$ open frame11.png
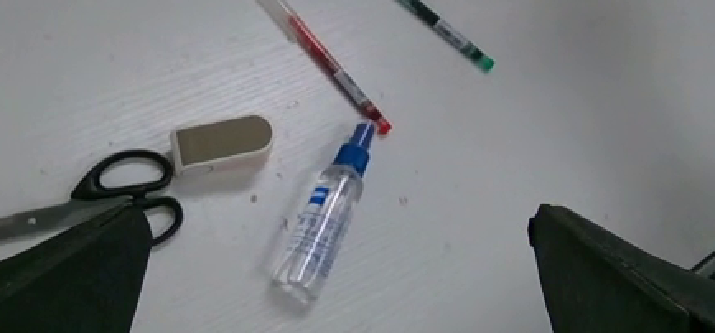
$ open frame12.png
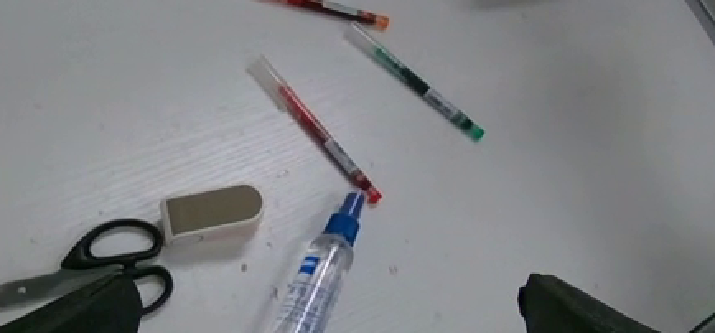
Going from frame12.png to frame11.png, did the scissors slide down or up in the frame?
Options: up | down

up

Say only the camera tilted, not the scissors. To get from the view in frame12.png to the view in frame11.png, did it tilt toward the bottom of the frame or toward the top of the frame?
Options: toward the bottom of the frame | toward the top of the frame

toward the bottom of the frame

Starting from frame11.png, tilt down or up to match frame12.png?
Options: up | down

up

